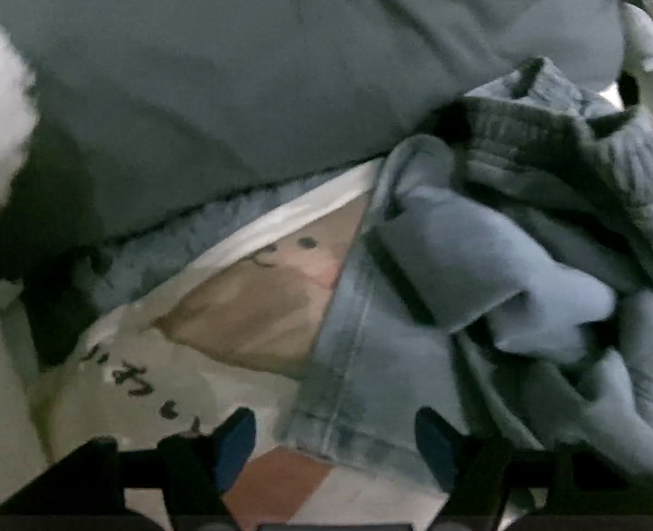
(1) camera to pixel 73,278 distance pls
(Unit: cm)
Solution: 20.3 cm
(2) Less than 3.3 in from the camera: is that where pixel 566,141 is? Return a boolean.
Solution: False
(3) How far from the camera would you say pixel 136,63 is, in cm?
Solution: 15.5 cm
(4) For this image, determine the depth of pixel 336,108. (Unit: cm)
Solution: 24.1 cm
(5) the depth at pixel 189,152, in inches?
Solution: 7.9 in
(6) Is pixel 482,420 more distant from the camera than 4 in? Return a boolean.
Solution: True
